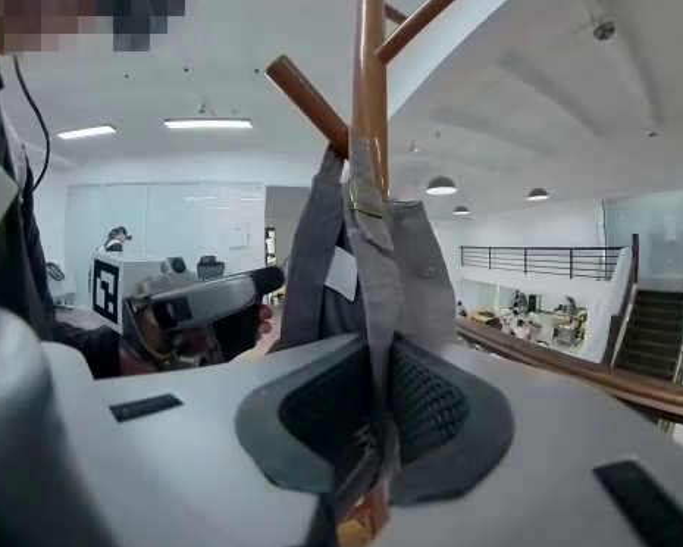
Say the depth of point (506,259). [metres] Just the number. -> 5.33
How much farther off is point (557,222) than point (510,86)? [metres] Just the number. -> 2.08
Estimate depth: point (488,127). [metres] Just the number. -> 2.81
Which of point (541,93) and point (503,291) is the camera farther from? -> point (503,291)
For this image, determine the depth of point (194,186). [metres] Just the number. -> 3.21
